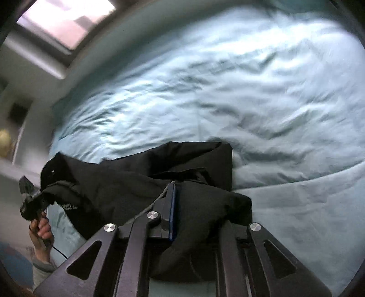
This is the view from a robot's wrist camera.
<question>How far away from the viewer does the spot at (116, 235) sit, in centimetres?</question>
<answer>about 6.1 cm</answer>
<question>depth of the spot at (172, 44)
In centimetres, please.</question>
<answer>about 39.4 cm</answer>
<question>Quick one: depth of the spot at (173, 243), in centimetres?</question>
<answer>about 6.7 cm</answer>
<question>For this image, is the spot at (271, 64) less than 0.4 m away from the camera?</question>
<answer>yep</answer>
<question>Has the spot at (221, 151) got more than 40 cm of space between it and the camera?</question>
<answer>nope</answer>
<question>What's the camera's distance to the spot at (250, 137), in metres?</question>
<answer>about 0.242 m</answer>
